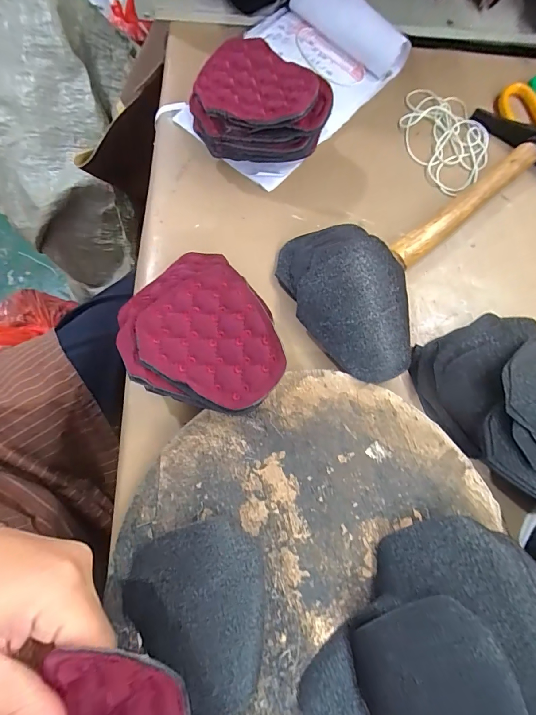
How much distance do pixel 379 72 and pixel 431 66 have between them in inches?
3.01

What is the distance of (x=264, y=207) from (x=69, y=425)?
288 millimetres

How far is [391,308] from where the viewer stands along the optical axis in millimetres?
287

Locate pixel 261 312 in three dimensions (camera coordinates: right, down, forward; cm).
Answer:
(-0.5, -3.1, 24.7)

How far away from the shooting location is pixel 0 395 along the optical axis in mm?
341

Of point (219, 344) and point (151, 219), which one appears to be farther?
point (151, 219)

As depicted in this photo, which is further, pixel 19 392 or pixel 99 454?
pixel 99 454

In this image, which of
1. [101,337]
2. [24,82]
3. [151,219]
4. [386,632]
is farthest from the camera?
[24,82]

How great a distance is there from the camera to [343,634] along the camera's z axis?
9.05 inches

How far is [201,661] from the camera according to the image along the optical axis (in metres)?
0.216

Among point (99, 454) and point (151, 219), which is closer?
point (151, 219)

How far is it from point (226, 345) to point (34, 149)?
2.194 ft

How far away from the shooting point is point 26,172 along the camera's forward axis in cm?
64.9

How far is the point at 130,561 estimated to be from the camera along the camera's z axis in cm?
23.3

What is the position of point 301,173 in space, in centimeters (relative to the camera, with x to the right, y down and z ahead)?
(3.2, -17.9, 34.7)

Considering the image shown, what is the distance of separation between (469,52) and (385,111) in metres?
0.142

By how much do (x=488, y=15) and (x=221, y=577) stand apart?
622mm

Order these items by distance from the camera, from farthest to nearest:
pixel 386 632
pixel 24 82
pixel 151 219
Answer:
pixel 24 82, pixel 151 219, pixel 386 632

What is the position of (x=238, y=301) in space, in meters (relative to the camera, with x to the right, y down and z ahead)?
(-0.021, -0.040, 0.252)

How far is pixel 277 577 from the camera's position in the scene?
0.238 m

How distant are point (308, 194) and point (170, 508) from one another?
0.974 ft

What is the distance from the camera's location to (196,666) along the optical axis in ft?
0.706

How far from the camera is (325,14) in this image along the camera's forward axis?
36.8 cm
